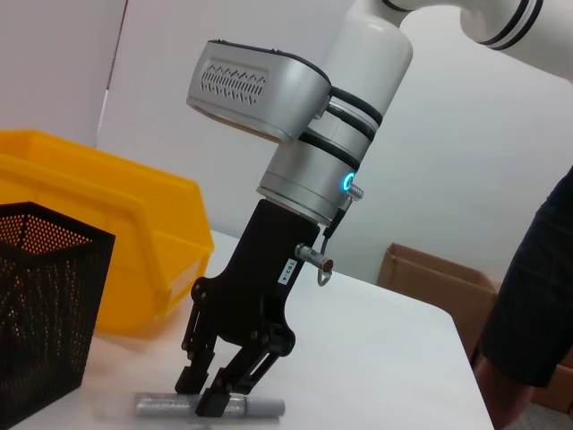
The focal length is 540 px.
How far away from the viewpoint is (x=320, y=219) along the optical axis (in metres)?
0.36

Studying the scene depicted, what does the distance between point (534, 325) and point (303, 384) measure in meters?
0.87

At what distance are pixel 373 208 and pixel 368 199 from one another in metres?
0.05

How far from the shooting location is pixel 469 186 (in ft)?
8.92

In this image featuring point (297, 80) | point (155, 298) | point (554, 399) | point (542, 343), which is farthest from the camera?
point (554, 399)

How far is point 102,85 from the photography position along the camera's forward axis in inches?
33.00

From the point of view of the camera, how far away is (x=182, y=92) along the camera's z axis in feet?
2.77

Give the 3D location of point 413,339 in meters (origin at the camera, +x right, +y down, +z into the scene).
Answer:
(0.154, 0.143, 0.638)

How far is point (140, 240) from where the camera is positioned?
1.370 feet

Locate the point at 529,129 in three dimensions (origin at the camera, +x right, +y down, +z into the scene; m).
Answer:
(1.187, -0.421, 2.627)

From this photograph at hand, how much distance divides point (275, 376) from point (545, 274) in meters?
0.87

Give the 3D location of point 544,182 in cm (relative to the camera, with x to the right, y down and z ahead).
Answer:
(127.9, -17.1, 266.8)

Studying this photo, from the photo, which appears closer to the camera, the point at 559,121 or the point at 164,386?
the point at 164,386

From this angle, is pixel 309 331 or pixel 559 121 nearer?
pixel 309 331

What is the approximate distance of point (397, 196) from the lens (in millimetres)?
2773

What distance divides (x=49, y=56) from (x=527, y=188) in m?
2.50

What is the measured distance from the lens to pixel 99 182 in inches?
21.36

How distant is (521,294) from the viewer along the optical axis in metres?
1.18

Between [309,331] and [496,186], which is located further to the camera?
[496,186]

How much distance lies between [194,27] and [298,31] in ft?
0.52

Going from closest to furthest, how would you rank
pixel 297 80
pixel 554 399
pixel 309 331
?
pixel 297 80, pixel 309 331, pixel 554 399

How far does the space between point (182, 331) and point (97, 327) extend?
0.07m

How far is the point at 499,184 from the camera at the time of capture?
106.27 inches
